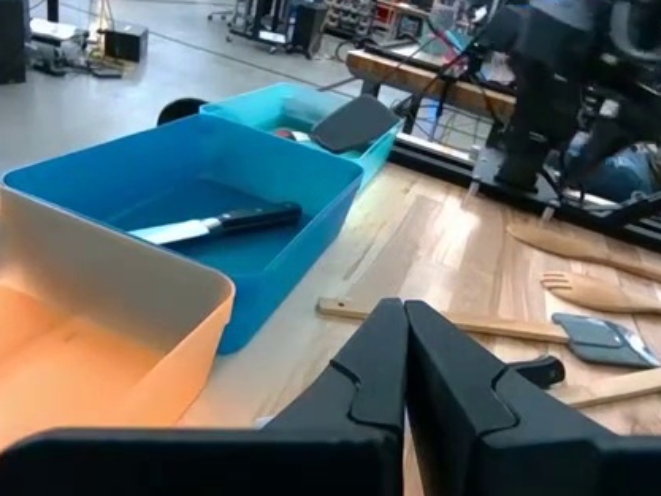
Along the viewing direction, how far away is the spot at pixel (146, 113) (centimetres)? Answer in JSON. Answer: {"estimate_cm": 330.6}
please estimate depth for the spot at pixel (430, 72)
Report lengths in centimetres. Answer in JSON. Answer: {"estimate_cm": 162.0}
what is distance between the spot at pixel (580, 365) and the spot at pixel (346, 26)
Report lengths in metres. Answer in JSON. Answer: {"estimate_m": 4.687}
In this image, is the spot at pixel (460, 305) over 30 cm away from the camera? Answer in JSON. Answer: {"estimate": true}
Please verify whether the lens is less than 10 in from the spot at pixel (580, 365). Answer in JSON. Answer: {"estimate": false}
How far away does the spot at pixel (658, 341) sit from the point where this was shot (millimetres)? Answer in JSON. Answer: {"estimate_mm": 463}
